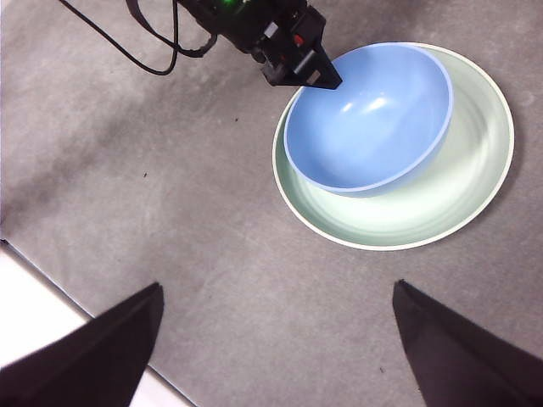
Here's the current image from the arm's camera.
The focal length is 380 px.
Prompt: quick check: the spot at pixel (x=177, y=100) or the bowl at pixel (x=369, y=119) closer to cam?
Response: bowl at pixel (x=369, y=119)

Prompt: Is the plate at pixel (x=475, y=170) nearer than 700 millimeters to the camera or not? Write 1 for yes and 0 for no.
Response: 1

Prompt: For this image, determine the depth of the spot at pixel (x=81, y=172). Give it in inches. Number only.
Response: 18.5

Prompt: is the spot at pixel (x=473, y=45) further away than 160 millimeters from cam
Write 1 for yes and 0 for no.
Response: 1

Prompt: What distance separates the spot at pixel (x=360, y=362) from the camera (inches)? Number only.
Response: 11.8

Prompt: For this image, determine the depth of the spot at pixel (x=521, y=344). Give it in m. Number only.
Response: 0.271

